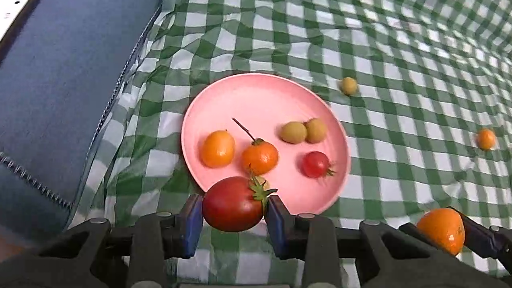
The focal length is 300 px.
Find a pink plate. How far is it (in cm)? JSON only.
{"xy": [262, 101], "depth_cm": 39.3}
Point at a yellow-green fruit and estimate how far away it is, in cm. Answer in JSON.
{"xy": [294, 133], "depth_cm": 35.7}
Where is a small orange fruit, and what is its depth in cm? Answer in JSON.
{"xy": [443, 228], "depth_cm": 15.3}
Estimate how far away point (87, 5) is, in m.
0.263
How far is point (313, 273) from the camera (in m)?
0.066
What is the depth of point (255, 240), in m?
0.284
